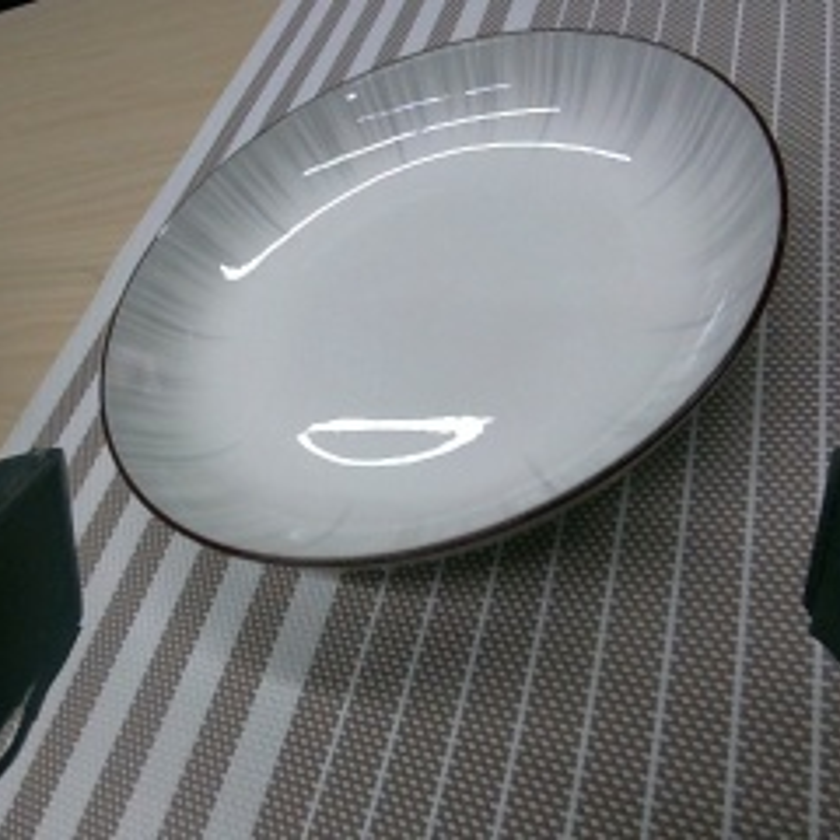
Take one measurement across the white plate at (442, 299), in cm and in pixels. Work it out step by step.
Actual span ≈ 17.2 cm
Opposite edges: (117, 451), (770, 146)
Apparent span = √((770 − 117)² + (451 − 146)²) = 721 px
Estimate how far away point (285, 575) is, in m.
0.193
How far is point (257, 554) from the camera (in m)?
0.162
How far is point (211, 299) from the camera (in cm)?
24.6
